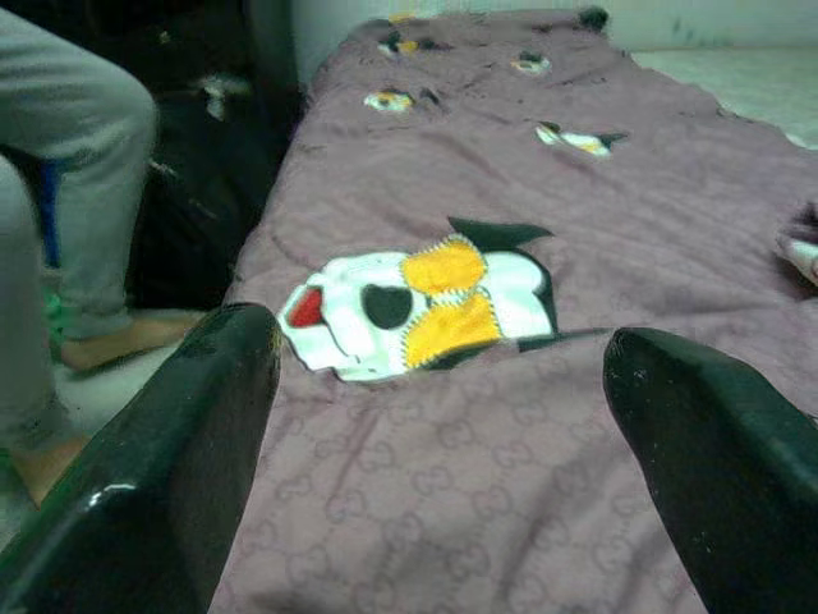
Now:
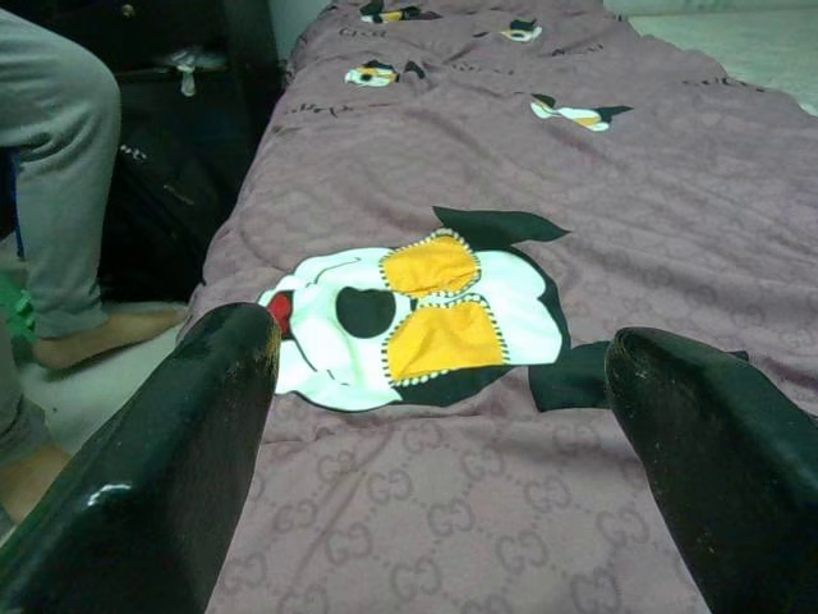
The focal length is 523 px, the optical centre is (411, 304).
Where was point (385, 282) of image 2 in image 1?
[403, 280]
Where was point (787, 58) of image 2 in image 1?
[780, 93]
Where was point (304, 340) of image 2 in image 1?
[335, 328]
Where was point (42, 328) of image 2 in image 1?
[70, 330]
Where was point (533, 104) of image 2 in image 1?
[539, 130]
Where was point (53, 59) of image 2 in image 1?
[96, 80]
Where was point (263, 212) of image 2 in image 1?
[293, 220]
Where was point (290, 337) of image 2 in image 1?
[323, 323]
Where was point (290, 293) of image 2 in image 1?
[320, 288]
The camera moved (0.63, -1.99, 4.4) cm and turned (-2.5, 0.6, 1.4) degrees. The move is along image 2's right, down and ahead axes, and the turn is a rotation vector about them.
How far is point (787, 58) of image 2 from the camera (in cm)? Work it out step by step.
In image 1: (780, 93)
Lens distortion: small
With the camera's turn undone = (780, 93) rotated by (2.5, -0.6, -1.4) degrees = (773, 59)
Parallax in x = 773 - 787 = -14 px
Pixels from centre = 773 - 411 = 362 px
Depth = (focal length · move right - pixels from centre · move ahead) / parallax = (523 · 0.63 - 362 · 4.4) / (-14) = (329.49 - 1592.8) / (-14) = -1263.31 / (-14) = 90.2 cm
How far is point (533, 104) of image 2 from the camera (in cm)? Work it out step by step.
In image 1: (539, 130)
Lens distortion: small
With the camera's turn undone = (539, 130) rotated by (2.5, -0.6, -1.4) degrees = (531, 102)
Parallax in x = 531 - 533 = -2 px, too small to triangulate
Estimated depth ≈ 63.1 cm
